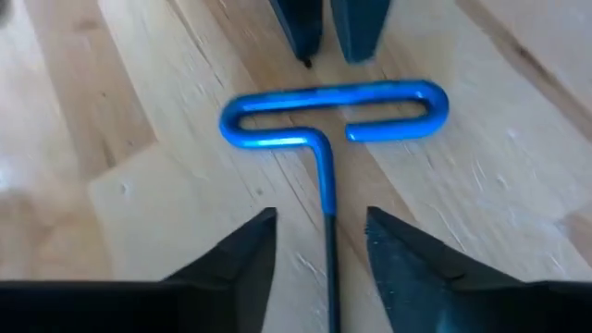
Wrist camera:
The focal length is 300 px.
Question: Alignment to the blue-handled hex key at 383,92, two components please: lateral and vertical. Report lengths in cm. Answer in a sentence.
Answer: Centering the claw on the blue-handled hex key at 383,92 means moving it 2.9 cm right and 4.2 cm up.

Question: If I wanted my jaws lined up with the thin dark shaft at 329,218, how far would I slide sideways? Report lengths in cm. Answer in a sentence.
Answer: The TCP must translate sideways to align with the thin dark shaft at 329,218, by 0.3 cm right.

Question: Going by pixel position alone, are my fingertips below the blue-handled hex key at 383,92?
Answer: Yes.

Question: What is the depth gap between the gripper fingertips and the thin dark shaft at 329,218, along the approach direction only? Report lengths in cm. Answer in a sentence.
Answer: The approach depth from the fingertips to the thin dark shaft at 329,218 is about 1.9 cm.

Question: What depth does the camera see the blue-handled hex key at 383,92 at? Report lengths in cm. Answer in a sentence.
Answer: Along the camera's viewing axis, the blue-handled hex key at 383,92 is 13.9 cm out.

